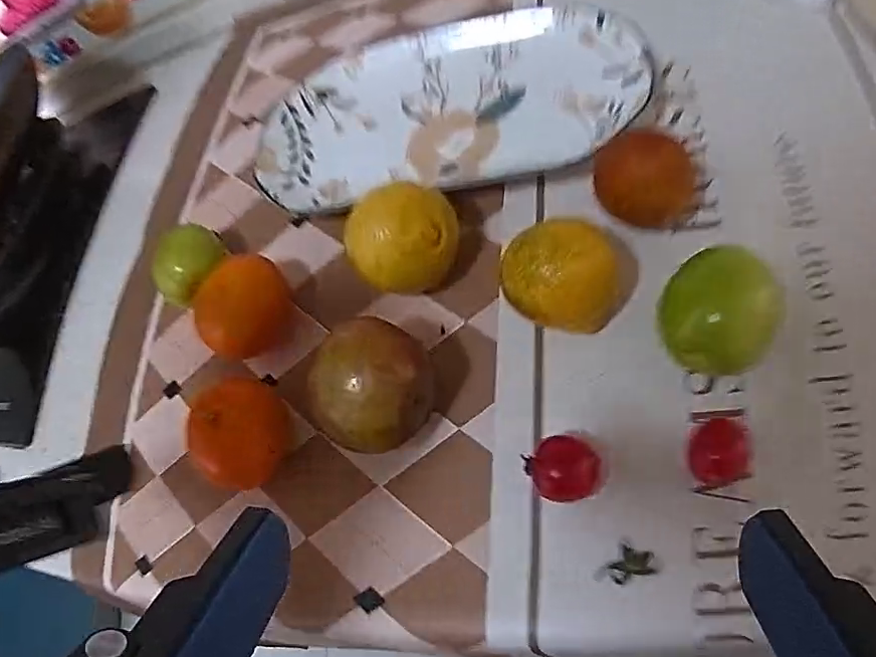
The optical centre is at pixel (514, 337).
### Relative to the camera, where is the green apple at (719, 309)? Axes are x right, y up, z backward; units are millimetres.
(92, 16, -264)

